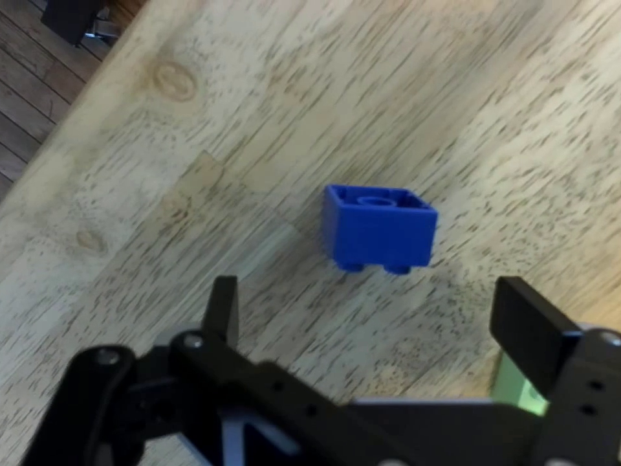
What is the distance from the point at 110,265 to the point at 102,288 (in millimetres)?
11

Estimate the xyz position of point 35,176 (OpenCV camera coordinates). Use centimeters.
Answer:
(-10.1, -2.1, 16.8)

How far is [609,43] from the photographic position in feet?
0.559

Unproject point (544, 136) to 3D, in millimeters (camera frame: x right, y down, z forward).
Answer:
(84, -35, 179)

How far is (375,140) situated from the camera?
0.569 ft

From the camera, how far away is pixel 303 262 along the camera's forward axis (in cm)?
18.6

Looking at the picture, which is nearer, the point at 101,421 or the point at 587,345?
the point at 101,421

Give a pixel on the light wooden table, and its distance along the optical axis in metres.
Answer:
[249, 117], 0.167 metres

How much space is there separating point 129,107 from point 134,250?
0.174 ft

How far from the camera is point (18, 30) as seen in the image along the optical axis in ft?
3.152

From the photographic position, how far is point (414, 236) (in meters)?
0.150

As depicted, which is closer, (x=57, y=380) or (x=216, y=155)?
(x=216, y=155)

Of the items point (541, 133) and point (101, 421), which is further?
point (541, 133)

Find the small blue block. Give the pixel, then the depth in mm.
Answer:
[381,232], 148 mm

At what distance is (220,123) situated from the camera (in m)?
0.167

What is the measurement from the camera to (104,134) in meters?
0.165

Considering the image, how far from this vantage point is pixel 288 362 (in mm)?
199

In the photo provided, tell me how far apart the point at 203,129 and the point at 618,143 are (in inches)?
5.94

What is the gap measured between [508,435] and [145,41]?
0.500ft
